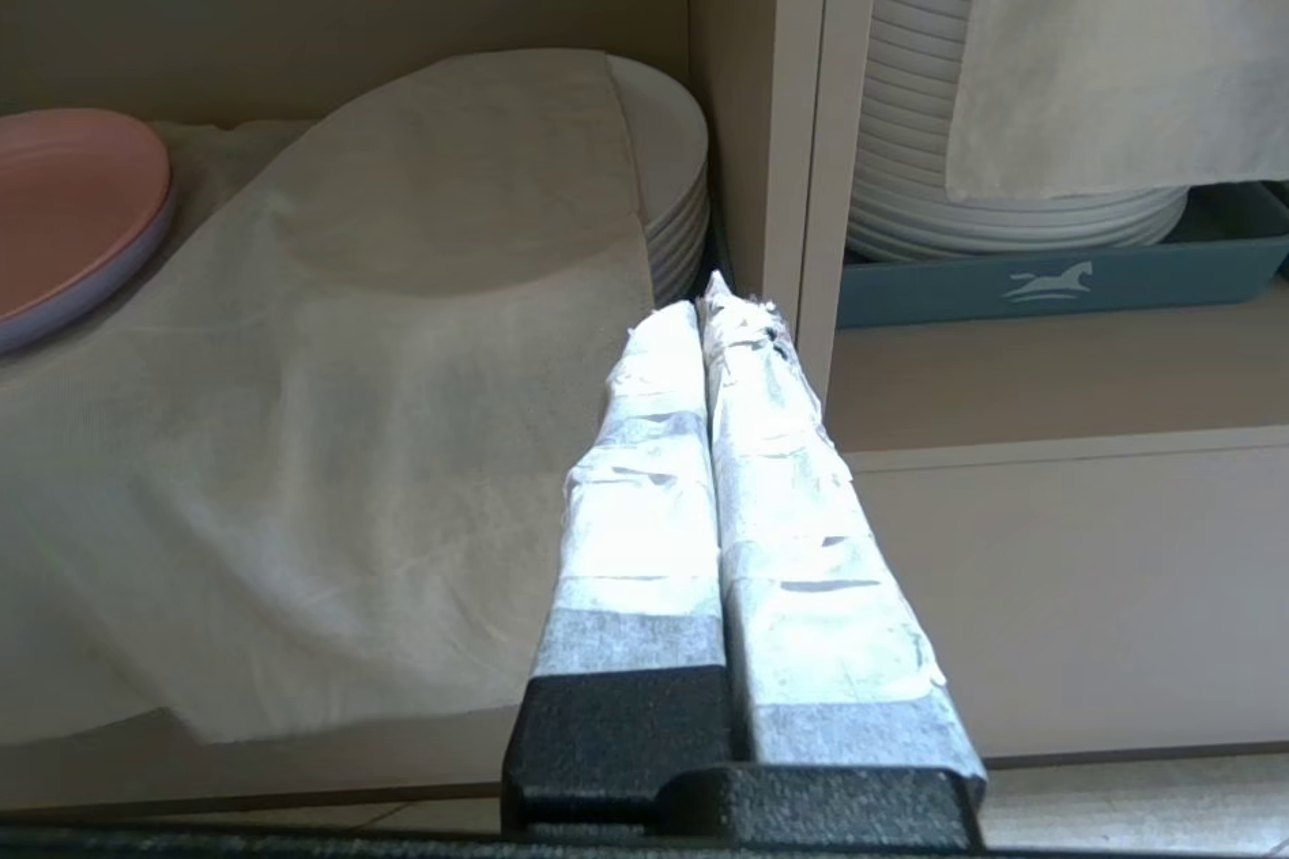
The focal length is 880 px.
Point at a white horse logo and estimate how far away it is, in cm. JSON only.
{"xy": [1046, 289], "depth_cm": 44.0}
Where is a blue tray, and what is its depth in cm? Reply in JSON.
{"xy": [1221, 251], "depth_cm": 42.7}
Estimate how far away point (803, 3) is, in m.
0.260
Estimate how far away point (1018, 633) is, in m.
0.497
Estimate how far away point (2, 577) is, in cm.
39.3
